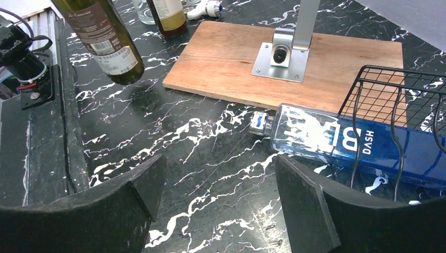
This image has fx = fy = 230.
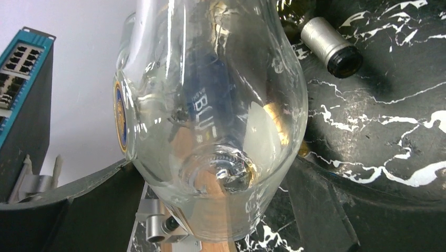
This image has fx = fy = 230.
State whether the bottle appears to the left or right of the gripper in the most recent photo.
Right.

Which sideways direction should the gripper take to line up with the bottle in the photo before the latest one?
Left.

